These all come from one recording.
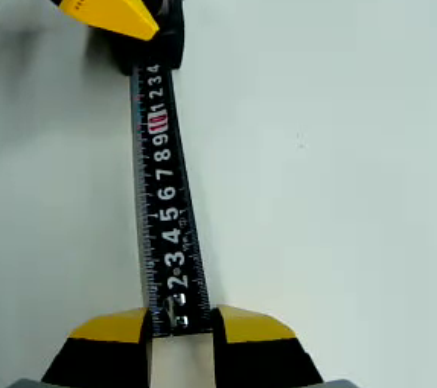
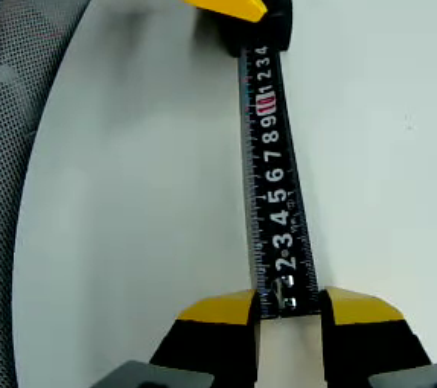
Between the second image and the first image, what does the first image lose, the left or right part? Left
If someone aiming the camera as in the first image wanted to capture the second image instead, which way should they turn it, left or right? Left
